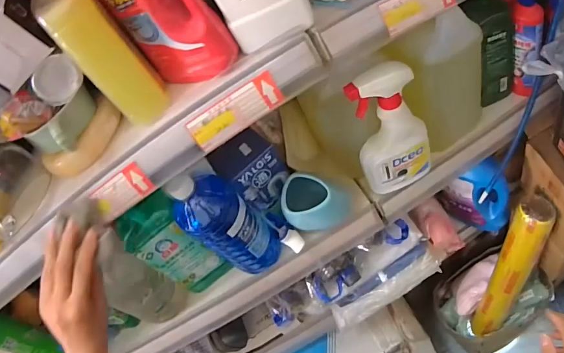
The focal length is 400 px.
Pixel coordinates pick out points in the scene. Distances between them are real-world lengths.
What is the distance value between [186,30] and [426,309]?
1.339 m

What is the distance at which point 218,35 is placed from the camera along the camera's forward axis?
35.1 cm

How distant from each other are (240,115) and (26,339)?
50.9cm

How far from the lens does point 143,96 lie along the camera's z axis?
369mm

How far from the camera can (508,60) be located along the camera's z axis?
1.922ft

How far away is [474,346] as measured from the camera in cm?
103.9

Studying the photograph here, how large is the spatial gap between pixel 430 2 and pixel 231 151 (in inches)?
13.89

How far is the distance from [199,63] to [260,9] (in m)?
0.079

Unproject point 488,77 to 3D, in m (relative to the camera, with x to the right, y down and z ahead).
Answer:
(0.349, -0.171, 0.596)

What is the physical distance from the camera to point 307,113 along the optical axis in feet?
2.251

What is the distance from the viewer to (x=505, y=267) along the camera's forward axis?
81.5 centimetres

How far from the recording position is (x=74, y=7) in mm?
291

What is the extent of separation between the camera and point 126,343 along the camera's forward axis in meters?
0.658

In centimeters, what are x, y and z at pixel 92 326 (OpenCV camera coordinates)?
(-19.8, 15.4, 36.1)

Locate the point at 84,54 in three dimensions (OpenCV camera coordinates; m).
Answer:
(-0.179, -0.112, 0.319)

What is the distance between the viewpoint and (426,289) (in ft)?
4.352
